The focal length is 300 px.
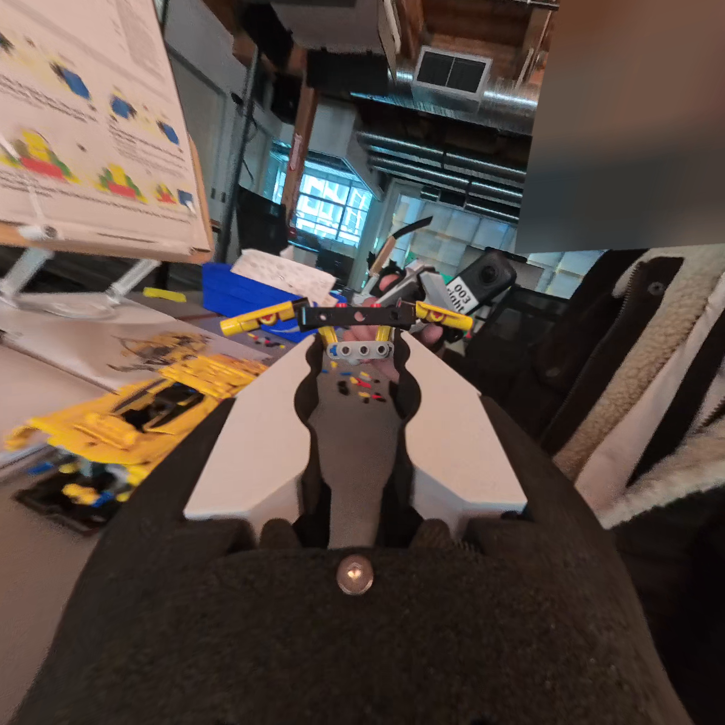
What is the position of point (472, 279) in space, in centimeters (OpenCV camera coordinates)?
(12.0, -9.1, 33.4)

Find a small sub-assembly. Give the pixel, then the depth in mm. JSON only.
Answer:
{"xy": [355, 318], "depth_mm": 137}

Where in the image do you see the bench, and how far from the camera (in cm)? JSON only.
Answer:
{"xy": [35, 392], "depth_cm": 27.6}

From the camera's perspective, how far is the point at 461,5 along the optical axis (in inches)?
115.71

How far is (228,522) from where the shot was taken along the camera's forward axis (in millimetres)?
61

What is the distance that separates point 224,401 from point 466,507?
71 millimetres

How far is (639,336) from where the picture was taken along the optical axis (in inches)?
11.11

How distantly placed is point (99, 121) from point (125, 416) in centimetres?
42.5

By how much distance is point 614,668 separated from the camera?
4.1cm

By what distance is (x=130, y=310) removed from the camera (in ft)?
1.79

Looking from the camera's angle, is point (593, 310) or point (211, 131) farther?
point (211, 131)

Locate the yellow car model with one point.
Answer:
(129, 415)

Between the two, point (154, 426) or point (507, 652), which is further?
point (154, 426)

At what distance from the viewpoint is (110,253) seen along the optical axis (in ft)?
1.34

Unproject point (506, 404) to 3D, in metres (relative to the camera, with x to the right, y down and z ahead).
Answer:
(0.198, 0.058, 0.416)

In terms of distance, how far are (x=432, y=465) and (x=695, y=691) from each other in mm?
245

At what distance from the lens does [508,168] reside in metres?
4.67

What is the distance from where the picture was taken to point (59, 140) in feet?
1.17

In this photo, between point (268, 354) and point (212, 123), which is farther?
point (212, 123)
